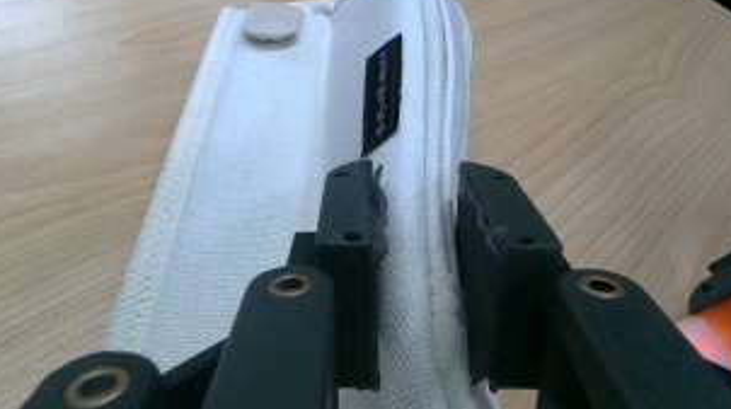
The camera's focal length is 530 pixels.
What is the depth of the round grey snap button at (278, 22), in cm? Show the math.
Actual span ~ 2.5 cm
Opposite edges: (245, 22), (301, 22)
Span in the image = 301 - 245 = 56 px
Distance from the camera = focal length * actual span / span in the image = 530 * 2.5 / 56 = 23.7 cm
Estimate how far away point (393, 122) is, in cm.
14.1
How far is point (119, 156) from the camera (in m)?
0.204
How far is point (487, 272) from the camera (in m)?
0.088
